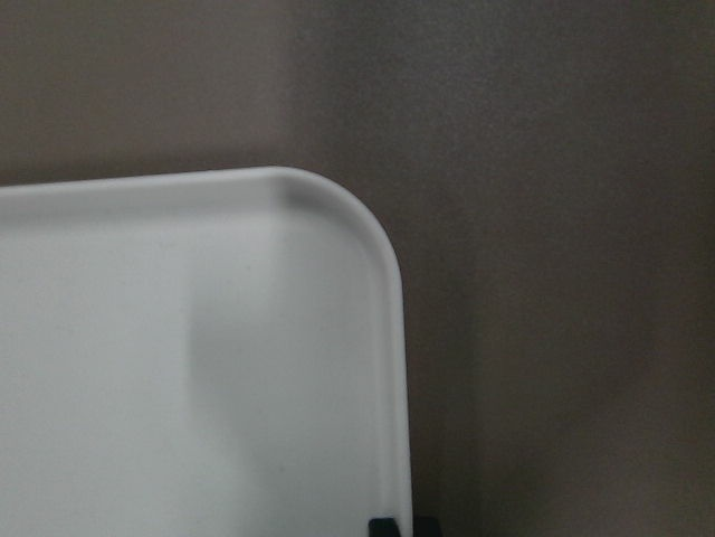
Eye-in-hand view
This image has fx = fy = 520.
Q1. How far away from the viewer does point (460, 229) sit in centimeters? Write numbers in words.
A1. Fifteen centimetres.

Q2. What is the depth value of point (165, 41) in centimeters? Write numbers in words.
A2. Fifteen centimetres.

Q3. What's the as-the-crow-flies distance from point (460, 229) to point (216, 311) in centimeters? Write numbers in words.
A3. Seven centimetres.

Q4. camera to point (10, 382) distance pls
(in centimeters) Write numbers in words.
A4. Sixteen centimetres.

Q5. If I'm looking through this camera, how far away is point (156, 69) in centimeters? Write numbers in words.
A5. Fifteen centimetres.

Q6. depth of point (588, 181)
(in centimeters) Write numbers in words.
A6. Fourteen centimetres.

Q7. What is the distance between the camera and point (216, 311) in centimeters? Write numbers in words.
A7. Fifteen centimetres.

